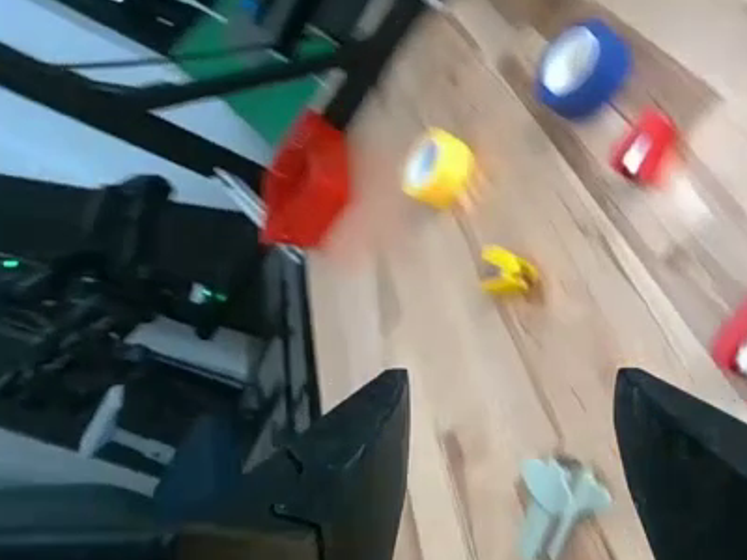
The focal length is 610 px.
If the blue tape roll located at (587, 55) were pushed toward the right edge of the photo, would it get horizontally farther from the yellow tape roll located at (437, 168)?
Yes.
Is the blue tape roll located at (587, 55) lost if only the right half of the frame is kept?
No.
